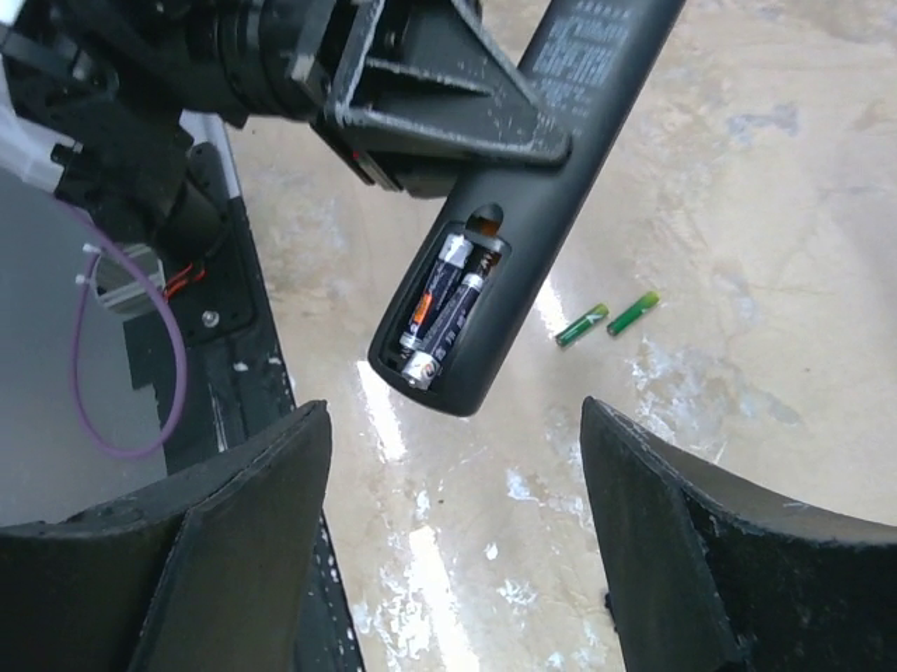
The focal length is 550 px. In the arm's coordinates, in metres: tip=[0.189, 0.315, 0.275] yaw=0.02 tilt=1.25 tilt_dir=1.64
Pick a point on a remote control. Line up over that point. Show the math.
Remote control: at (534, 207)
Spot straight below the gripper: (511, 501)
Offset right in the image ≈ 0.025 m
Offset up in the image ≈ 0.074 m
Image right, in the arm's axes = (cos(yaw), sin(yaw)) = (cos(0.02), sin(0.02)) = (1.000, 0.020)
Image up, in the arm's axes = (-sin(yaw), cos(yaw)) = (-0.020, 1.000)
Move = offset right × image right + offset up × image up = 0.025 × (1.000, 0.020) + 0.074 × (-0.020, 1.000) = (0.024, 0.074) m
Goal = tip + move = (0.189, 0.315) + (0.024, 0.074) = (0.213, 0.389) m
Distance to move = √(0.024² + 0.074²) = 0.078 m
Lined up already (within 0.02 m)? 0.078 ≥ 0.02, so no
